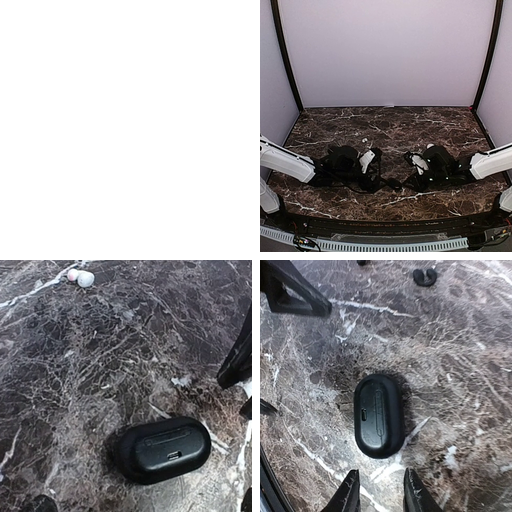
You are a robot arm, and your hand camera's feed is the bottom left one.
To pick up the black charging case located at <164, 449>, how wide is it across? 3.8 centimetres
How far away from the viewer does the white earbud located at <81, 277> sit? 22.3 centimetres
